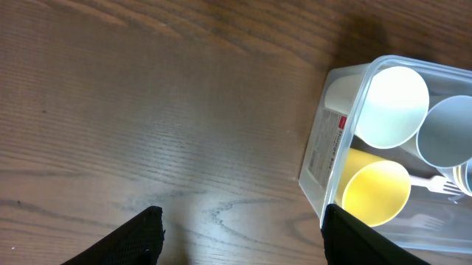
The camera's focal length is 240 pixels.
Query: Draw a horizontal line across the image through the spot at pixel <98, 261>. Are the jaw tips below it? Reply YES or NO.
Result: NO
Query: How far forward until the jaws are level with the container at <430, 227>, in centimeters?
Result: 20.8 centimeters
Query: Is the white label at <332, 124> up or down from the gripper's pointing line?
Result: Down
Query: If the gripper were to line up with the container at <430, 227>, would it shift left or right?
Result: Right
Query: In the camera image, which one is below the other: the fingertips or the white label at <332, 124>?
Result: The fingertips
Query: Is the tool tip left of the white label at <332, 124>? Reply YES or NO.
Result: YES
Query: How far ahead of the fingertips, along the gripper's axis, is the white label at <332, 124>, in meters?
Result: 0.162 meters
